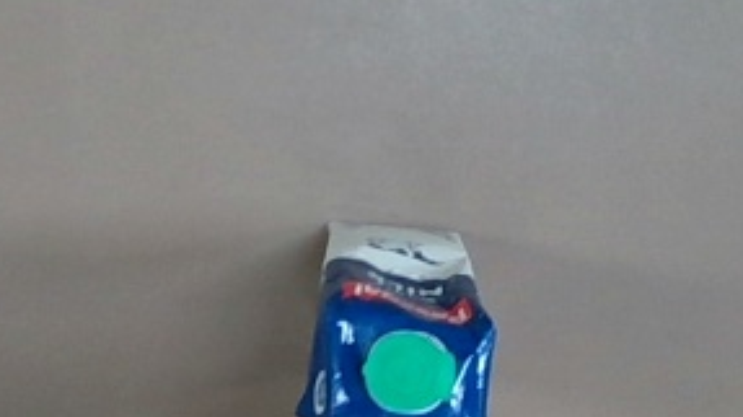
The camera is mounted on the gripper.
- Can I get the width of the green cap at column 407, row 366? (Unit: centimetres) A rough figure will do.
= 4
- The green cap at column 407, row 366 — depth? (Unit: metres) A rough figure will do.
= 0.39
